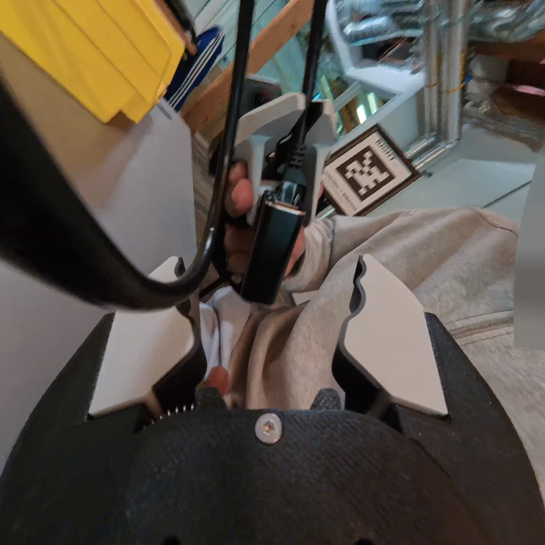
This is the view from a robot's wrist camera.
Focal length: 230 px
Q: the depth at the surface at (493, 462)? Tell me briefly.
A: The depth is 5 cm.
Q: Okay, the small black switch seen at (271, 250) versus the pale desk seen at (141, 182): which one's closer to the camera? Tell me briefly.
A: The nearer one is the small black switch.
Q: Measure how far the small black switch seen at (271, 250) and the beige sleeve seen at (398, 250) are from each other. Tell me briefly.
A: It's about 25 cm.
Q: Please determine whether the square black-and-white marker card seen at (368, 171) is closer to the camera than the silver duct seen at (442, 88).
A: yes
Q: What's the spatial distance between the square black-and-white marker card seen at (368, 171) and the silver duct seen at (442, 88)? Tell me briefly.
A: It comes to 237 cm.
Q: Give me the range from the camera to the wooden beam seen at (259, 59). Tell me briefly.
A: Depth: 218 cm.
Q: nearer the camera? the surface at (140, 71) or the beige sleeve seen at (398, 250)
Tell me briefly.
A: It's the surface at (140, 71).
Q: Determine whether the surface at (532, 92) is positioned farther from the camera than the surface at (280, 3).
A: no
